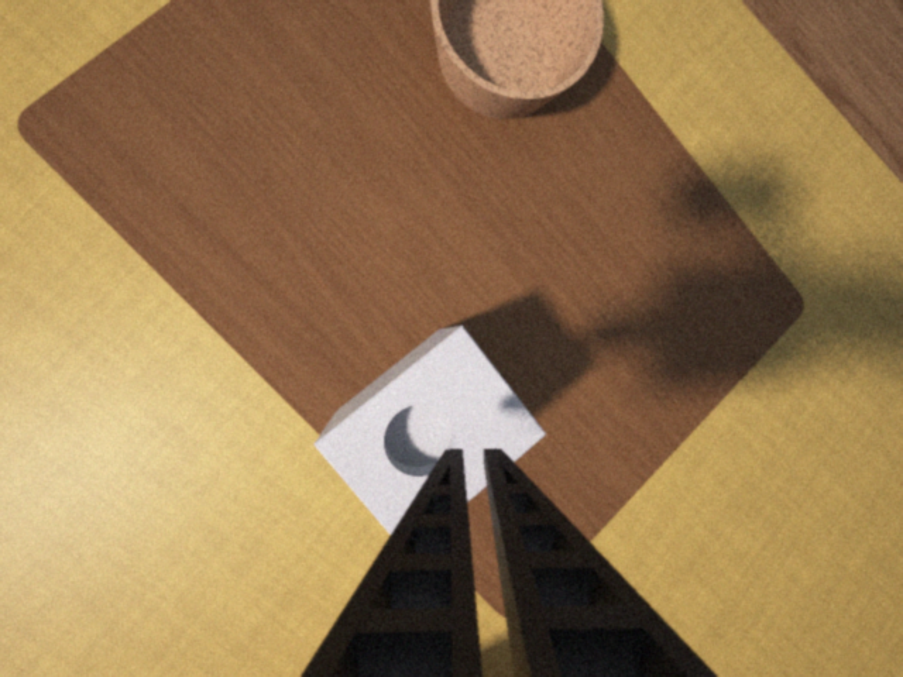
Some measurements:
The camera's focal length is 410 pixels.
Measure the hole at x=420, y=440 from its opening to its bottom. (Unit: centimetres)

approx. 1.0 centimetres

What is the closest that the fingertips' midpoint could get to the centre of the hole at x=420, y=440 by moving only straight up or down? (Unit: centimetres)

approx. 1.2 centimetres

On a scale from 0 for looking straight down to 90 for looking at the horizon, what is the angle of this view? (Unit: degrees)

approx. 9°

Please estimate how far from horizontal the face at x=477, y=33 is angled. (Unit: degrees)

approx. 0°

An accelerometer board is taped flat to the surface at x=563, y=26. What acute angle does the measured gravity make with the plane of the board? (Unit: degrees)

approx. 15°

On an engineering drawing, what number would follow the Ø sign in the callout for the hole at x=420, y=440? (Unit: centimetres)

approx. 2.4 centimetres

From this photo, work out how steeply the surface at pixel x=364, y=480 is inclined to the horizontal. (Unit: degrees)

approx. 0°

